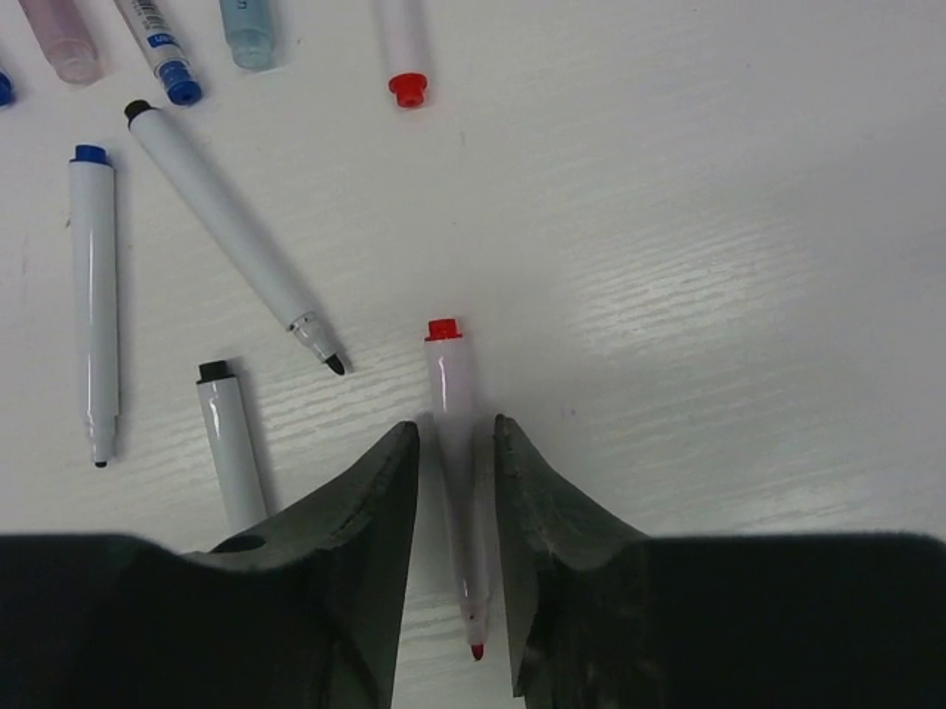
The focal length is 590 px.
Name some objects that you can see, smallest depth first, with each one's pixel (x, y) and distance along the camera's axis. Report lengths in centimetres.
- light blue marker: [247, 24]; 14.6 cm
- pink marker: [404, 46]; 14.8 cm
- blue marker: [158, 21]; 15.0 cm
- pink marker: [447, 350]; 15.0 cm
- pink marker: [58, 27]; 15.1 cm
- black marker: [250, 251]; 15.1 cm

